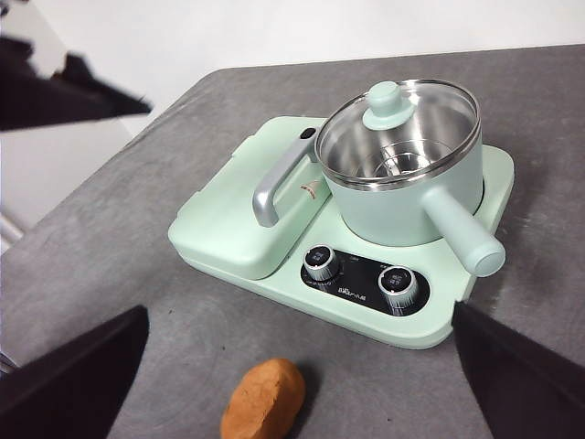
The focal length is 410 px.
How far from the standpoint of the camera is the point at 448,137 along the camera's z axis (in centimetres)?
41.2

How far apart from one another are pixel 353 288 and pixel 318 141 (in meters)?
0.151

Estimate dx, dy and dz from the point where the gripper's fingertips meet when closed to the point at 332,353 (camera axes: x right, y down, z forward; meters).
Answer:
(0.032, 0.108, 0.298)

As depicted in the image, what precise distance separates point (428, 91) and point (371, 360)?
0.907ft

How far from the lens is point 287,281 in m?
0.436

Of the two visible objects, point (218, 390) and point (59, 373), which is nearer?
point (59, 373)

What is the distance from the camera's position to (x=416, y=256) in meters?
0.400

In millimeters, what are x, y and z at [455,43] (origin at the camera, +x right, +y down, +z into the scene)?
(277, -312, 739)

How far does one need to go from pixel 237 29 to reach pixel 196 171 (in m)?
0.417

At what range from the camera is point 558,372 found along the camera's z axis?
0.267 feet

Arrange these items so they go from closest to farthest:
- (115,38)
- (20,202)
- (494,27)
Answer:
(494,27) < (115,38) < (20,202)

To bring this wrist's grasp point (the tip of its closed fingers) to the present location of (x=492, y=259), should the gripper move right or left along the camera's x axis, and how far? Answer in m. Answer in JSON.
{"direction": "right", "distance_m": 0.139}

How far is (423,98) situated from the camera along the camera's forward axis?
1.387ft

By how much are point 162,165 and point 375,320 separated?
0.608m

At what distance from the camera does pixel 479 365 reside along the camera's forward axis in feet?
0.347

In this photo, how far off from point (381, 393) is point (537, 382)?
32.0cm

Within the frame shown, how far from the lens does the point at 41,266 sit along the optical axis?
0.723 meters

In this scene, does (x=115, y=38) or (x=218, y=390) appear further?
(x=115, y=38)

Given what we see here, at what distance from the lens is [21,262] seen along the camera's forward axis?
75.7cm

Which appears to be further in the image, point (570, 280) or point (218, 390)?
point (218, 390)

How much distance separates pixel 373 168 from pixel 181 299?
1.013ft

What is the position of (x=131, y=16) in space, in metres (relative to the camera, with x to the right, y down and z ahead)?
(-0.464, -0.553, 1.138)

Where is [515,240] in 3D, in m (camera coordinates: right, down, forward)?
(0.228, 0.023, 0.437)

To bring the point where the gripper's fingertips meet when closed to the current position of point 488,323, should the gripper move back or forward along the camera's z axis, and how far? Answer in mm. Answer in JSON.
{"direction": "back", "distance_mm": 18}

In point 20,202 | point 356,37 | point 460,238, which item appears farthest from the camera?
point 20,202

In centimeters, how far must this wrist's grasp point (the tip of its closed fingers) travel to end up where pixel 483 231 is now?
23.6

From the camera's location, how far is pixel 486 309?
396mm
